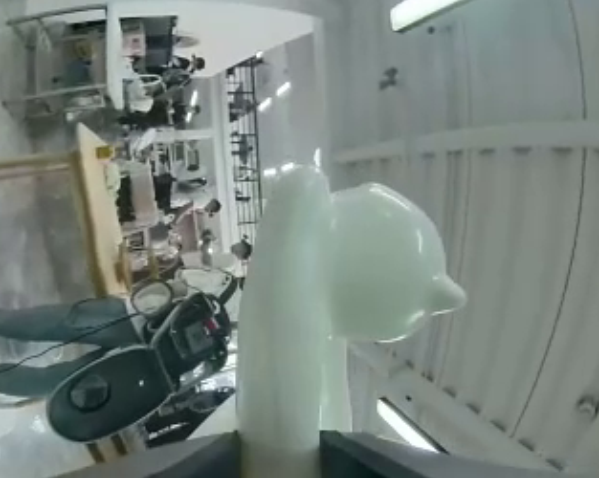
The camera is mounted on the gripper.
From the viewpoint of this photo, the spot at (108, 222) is 1.3 m away.
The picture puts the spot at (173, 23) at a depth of 2.5 m.
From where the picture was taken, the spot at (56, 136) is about 2.0 m away.
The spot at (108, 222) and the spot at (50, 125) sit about 1.6 m from each other.
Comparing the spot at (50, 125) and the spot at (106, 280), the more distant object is the spot at (50, 125).
